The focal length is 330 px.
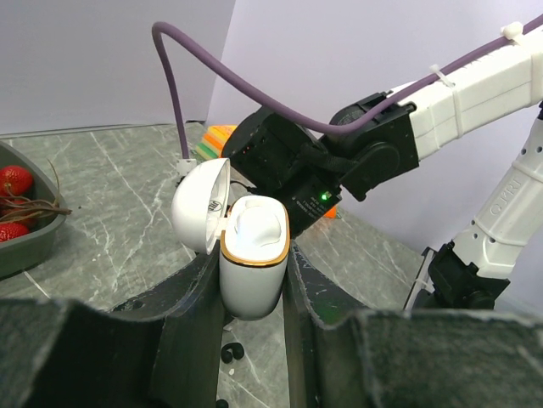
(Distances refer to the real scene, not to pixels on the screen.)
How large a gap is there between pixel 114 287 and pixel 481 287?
1.508ft

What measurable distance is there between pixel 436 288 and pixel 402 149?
11.43 inches

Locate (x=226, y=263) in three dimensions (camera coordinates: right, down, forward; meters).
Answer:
(-0.015, 0.020, 0.114)

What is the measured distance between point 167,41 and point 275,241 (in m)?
0.811

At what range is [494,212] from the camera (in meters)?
0.397

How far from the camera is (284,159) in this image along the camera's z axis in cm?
29.1

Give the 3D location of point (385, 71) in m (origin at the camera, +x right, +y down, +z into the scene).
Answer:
(0.249, -0.289, 0.712)

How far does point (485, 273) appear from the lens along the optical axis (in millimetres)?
409

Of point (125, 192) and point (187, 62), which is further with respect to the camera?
point (187, 62)

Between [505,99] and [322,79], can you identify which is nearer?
[505,99]

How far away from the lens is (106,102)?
2.457 ft

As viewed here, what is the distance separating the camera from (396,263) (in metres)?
0.667

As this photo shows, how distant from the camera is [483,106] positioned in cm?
28.8

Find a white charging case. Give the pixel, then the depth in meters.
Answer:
(253,255), 0.114 meters

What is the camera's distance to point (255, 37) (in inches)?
33.69

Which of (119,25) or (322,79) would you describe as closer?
(119,25)

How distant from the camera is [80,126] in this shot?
0.733m

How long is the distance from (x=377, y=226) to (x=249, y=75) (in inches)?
20.42
